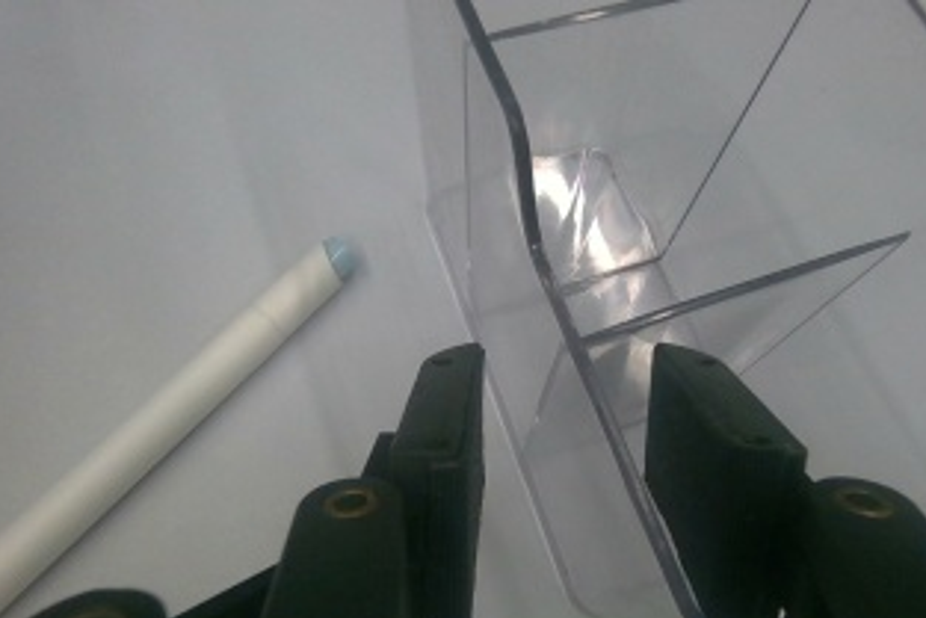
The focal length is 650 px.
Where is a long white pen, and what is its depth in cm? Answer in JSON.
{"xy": [107, 489], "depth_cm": 14.9}
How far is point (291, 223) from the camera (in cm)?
18.7
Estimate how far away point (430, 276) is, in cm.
18.3
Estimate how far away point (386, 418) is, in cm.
16.8
